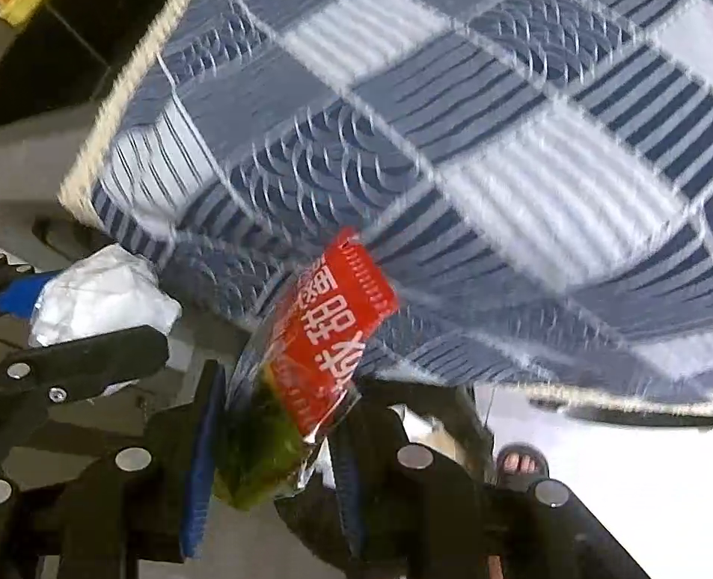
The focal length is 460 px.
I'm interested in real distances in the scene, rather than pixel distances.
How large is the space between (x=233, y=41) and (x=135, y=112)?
0.258 feet

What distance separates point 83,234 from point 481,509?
0.435m

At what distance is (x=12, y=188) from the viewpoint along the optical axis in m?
0.293

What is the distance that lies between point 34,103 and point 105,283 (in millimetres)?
641

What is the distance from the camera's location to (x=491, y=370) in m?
0.390

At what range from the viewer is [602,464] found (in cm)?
80.4

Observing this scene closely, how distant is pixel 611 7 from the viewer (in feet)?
0.613

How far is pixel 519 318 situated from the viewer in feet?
0.765

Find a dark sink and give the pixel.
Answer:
(35, 63)

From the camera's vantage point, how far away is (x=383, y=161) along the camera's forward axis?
189mm

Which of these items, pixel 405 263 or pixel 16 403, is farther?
pixel 405 263

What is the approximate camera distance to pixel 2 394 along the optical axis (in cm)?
9.4

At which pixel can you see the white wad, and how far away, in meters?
[102,299], 0.130 meters

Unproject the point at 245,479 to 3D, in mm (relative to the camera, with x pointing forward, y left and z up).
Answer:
(97, 24, -44)

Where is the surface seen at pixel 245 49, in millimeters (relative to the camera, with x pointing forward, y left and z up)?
(251, 64, 149)

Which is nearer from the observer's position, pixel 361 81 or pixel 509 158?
pixel 509 158

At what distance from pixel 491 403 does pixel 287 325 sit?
0.904 metres

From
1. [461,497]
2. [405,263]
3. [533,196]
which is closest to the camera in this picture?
[461,497]

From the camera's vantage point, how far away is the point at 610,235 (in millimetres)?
155
